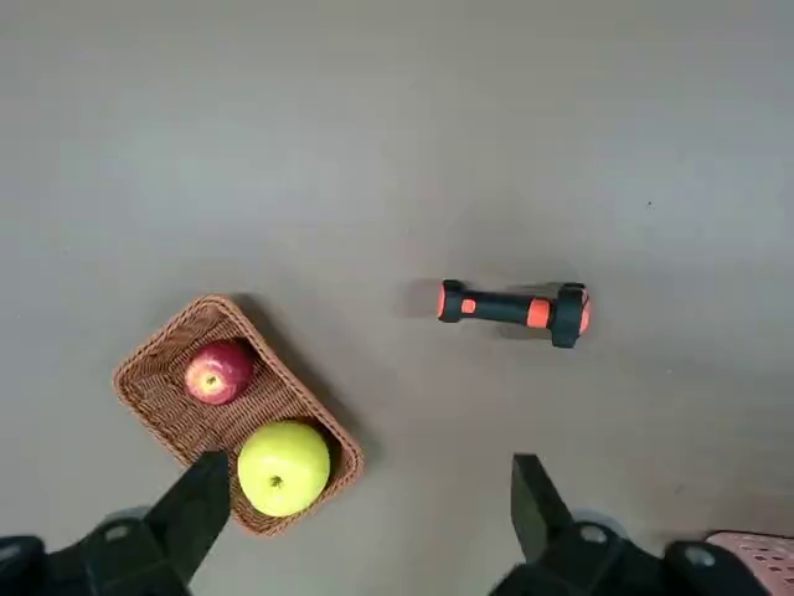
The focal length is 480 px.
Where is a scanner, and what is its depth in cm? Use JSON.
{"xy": [512, 309], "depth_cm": 55.2}
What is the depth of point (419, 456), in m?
0.66
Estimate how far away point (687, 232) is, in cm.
59.6
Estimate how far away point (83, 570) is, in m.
0.09
